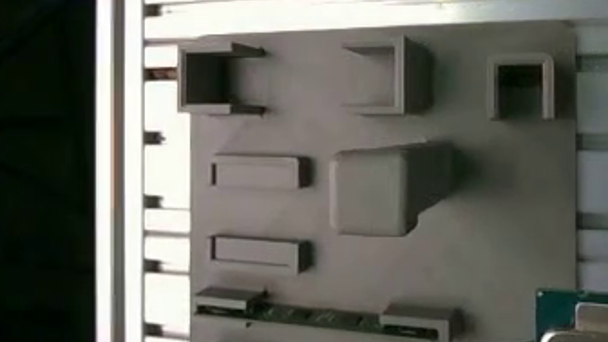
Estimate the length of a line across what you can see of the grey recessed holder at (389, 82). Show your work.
Physical size: about 4.0 cm
Opposite edges: (351, 76), (431, 76)
Size in pixels = 431 - 351 = 80 px
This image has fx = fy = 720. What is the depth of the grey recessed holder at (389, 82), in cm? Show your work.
Depth = focal length * physical size / size in pixels = 720 * 4.0 / 80 = 36.0 cm
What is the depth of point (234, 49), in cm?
35.7
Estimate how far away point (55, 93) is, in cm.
139.7
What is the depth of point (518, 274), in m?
0.331
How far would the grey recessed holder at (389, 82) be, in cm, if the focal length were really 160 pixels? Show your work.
Depth = focal length * physical size / size in pixels = 160 * 4.0 / 80 = 8.0 cm
